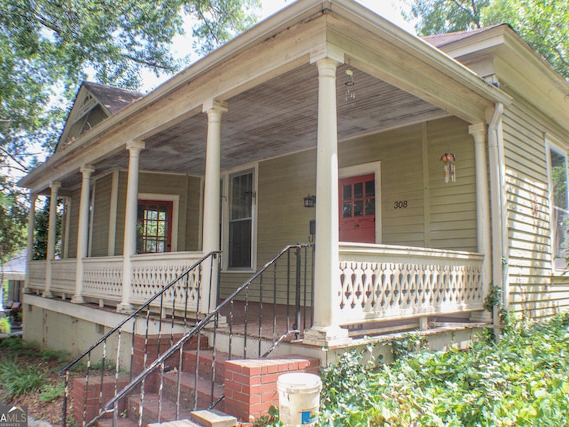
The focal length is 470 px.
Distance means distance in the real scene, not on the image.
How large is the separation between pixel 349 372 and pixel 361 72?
10.7 ft

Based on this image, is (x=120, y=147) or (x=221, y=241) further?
(x=221, y=241)

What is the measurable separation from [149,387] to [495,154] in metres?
5.06

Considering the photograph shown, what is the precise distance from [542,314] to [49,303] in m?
9.63

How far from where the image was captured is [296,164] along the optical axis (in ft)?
29.1

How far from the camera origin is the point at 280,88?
5.74m

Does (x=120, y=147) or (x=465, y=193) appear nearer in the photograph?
(x=465, y=193)

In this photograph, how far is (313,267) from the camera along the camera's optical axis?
4375 mm

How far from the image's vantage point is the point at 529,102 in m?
7.62

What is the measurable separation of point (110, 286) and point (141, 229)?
10.5 feet

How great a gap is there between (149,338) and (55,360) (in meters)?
5.33

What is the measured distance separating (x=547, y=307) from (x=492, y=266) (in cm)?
207

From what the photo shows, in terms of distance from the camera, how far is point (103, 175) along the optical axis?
38.6ft

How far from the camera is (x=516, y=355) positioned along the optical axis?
4475 millimetres

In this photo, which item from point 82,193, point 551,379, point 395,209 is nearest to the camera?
point 551,379

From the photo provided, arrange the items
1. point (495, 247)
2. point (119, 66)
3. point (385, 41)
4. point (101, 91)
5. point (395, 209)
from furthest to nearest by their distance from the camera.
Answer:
1. point (119, 66)
2. point (101, 91)
3. point (395, 209)
4. point (495, 247)
5. point (385, 41)

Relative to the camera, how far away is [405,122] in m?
7.12

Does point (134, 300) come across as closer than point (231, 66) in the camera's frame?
No

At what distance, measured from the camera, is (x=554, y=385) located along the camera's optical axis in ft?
11.3

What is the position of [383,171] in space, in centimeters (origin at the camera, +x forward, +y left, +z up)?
(745, -155, 66)

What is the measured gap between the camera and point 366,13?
4.29 m

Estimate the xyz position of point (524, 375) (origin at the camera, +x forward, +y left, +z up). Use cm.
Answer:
(385, -195, -131)

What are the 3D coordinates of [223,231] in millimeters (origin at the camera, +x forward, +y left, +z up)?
(10272, 1320, -389)
